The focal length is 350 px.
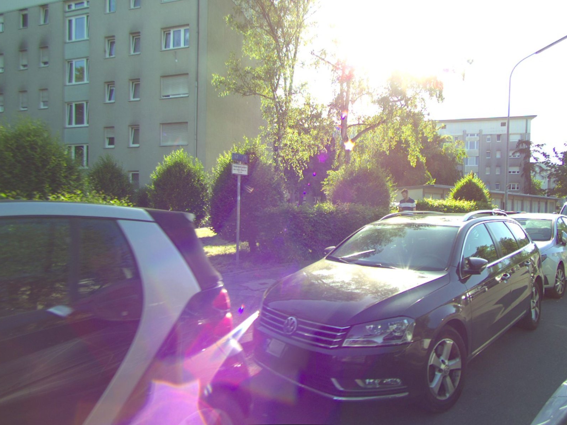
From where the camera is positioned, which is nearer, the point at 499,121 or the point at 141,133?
the point at 141,133

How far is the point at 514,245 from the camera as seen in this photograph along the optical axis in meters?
4.07

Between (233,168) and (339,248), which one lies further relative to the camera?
(233,168)

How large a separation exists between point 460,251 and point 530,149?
6070cm

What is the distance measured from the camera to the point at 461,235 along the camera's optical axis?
3492 millimetres

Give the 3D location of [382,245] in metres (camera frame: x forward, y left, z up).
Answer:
(4.84, -1.37, -0.44)

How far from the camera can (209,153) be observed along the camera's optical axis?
20.0m

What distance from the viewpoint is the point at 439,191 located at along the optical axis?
23119 millimetres

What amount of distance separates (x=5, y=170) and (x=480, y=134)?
6691 cm

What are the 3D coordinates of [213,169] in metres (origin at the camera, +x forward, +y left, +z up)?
(9.15, 1.81, 1.07)

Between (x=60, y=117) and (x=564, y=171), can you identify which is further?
(x=564, y=171)

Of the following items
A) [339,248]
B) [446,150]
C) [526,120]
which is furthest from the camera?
[526,120]

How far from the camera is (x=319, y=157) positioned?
61.1 meters

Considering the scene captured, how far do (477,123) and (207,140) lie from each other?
55.7m

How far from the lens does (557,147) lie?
45.9 meters

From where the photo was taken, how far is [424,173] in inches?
1170

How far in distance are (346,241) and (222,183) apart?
5087 mm

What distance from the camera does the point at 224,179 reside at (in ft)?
28.8

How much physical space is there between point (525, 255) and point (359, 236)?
196 cm

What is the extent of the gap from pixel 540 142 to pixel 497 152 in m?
7.22

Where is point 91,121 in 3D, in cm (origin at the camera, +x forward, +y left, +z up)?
(2222, 1202, 548)

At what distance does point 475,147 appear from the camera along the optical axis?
59674mm

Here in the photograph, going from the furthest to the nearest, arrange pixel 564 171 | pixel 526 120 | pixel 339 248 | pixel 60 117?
1. pixel 526 120
2. pixel 564 171
3. pixel 60 117
4. pixel 339 248
